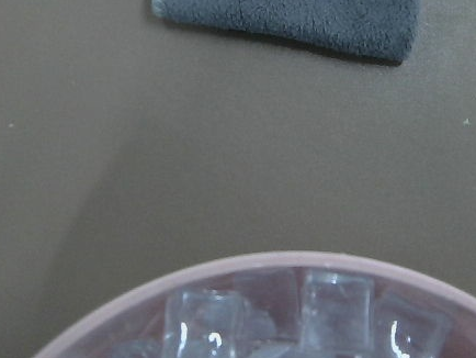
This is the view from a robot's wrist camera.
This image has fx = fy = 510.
Does the ice at (x=337, y=300) stretch wider than 0.4 inches?
=> Yep
distance camera the ice at (x=337, y=300)
=> Close to 6.8 inches.
